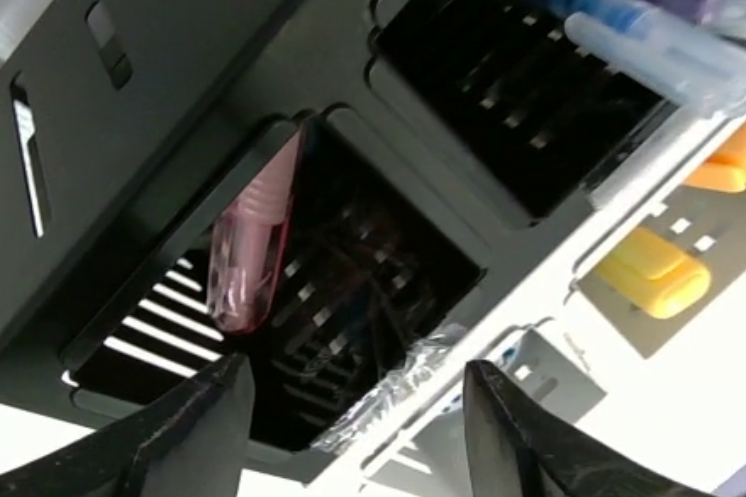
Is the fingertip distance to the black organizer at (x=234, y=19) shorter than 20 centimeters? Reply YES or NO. YES
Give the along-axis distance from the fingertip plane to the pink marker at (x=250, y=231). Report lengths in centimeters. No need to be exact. Something like 6 centimeters.
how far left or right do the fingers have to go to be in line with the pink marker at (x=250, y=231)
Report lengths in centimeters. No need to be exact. Best guess: 3 centimeters to the left.
